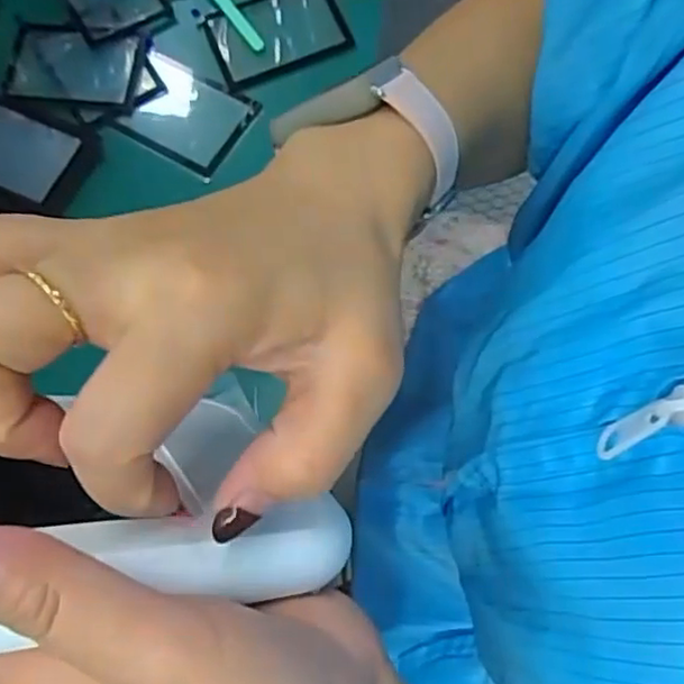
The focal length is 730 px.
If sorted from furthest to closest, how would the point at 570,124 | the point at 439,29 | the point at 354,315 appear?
the point at 439,29 → the point at 570,124 → the point at 354,315

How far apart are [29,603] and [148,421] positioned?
4.3 cm

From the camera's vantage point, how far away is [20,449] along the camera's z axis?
16.7cm

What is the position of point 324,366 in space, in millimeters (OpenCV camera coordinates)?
(-5, 6, 178)

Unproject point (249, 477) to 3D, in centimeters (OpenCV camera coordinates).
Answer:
(-2.2, 3.3, 17.3)

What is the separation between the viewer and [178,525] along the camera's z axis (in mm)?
185

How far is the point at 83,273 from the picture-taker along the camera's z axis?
16.5cm

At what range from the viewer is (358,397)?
17.6 centimetres

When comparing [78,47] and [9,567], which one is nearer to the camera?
[9,567]

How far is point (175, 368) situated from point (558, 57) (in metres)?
0.195

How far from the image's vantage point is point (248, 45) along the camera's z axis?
1.511 ft

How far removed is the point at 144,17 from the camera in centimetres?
46.6

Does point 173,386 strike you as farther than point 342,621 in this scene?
No

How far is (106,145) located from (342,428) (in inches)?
13.03

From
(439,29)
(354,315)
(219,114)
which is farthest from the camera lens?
(219,114)

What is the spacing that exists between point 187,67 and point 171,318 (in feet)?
1.113

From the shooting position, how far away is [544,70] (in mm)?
281

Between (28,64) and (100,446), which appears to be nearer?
(100,446)

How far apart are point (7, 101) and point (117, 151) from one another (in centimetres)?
7.4

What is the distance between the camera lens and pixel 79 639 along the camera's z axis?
14.6 centimetres

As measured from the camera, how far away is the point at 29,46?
1.514ft

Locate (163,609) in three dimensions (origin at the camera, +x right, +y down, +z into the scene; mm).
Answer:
(-39, 58, 154)

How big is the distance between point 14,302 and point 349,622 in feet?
0.401
